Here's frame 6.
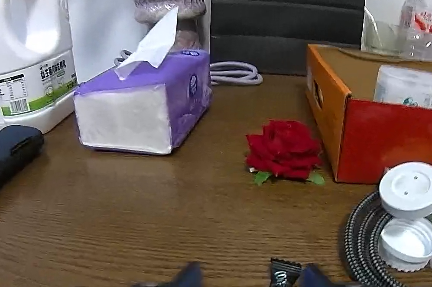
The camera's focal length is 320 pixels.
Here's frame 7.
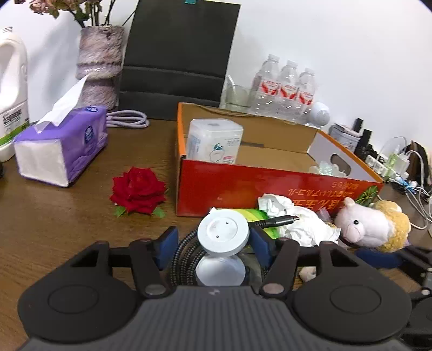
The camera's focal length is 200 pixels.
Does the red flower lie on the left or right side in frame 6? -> right
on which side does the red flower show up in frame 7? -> left
